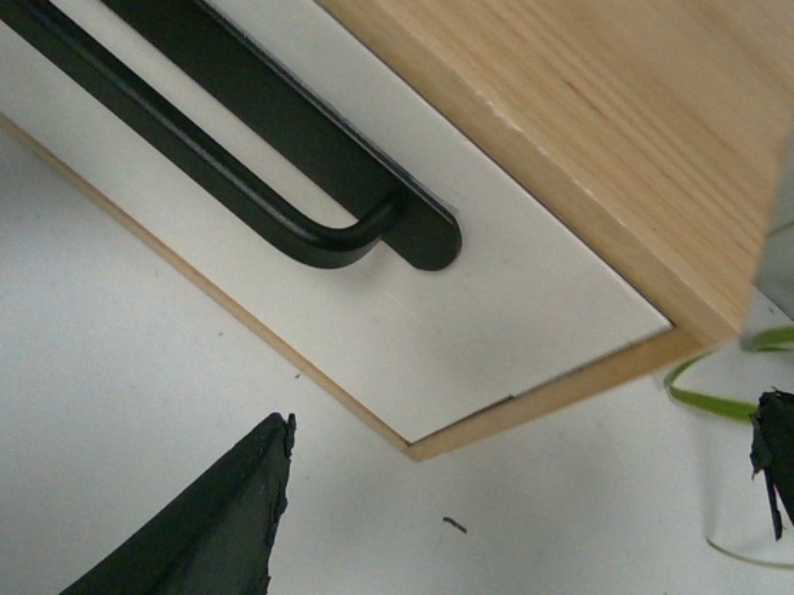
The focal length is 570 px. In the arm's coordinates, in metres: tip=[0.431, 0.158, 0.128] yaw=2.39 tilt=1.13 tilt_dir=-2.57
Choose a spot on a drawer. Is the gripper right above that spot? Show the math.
Drawer: at (523, 296)
Going straight down, the gripper lands at: (252, 546)
Error right in the image ~ 0.035 m
Error up in the image ~ 0.055 m
Image right, in the arm's axes = (cos(yaw), sin(yaw)) = (cos(2.39), sin(2.39)) = (-0.731, 0.683)
Image up, in the arm's axes = (-sin(yaw), cos(yaw)) = (-0.683, -0.731)
Move = error right * image right + error up * image up = 0.035 * (-0.731, 0.683) + 0.055 * (-0.683, -0.731) = (-0.063, -0.016) m
New position = tip + move = (0.431, 0.158) + (-0.063, -0.016) = (0.368, 0.142) m
Distance to move = sqrt((-0.063)**2 + (-0.016)**2) = 0.065 m
Lined up (within 0.02 m)? 0.065 >= 0.02, so no
